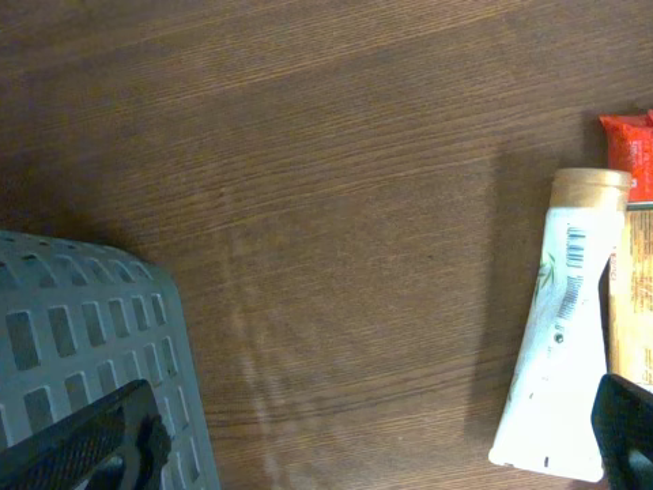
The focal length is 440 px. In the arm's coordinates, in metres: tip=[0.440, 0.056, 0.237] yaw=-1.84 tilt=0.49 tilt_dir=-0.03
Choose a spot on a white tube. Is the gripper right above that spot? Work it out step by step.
White tube: pixel (544, 440)
Going straight down, the gripper lands at: (418, 297)
Error right in the image ≈ 0.090 m
Error up in the image ≈ -0.097 m
Image right, in the arm's axes = (cos(yaw), sin(yaw)) = (cos(-1.84), sin(-1.84)) = (-0.266, -0.964)
Image up, in the arm's axes = (-sin(yaw), cos(yaw)) = (0.964, -0.266)
Move = error right × image right + error up × image up = 0.090 × (-0.266, -0.964) + (-0.097) × (0.964, -0.266) = (-0.117, -0.061) m
Target = tip + move = (0.440, 0.056) + (-0.117, -0.061) = (0.323, -0.005) m
Length of the move = √((-0.117)² + (-0.061)²) = 0.132 m
Lined up (within 0.02 m)? 0.132 ≥ 0.02, so no
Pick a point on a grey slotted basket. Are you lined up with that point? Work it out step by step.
Grey slotted basket: pixel (64, 325)
Going straight down, the gripper lands at: (418, 297)
Error right in the image ≈ -0.172 m
Error up in the image ≈ -0.005 m
Image right, in the arm's axes = (cos(yaw), sin(yaw)) = (cos(-1.84), sin(-1.84)) = (-0.266, -0.964)
Image up, in the arm's axes = (-sin(yaw), cos(yaw)) = (0.964, -0.266)
Move = error right × image right + error up × image up = -0.172 × (-0.266, -0.964) + (-0.005) × (0.964, -0.266) = (0.041, 0.167) m
Target = tip + move = (0.440, 0.056) + (0.041, 0.167) = (0.481, 0.223) m
Length of the move = √(0.041² + 0.167²) = 0.172 m
Lined up (within 0.02 m)? 0.172 ≥ 0.02, so no
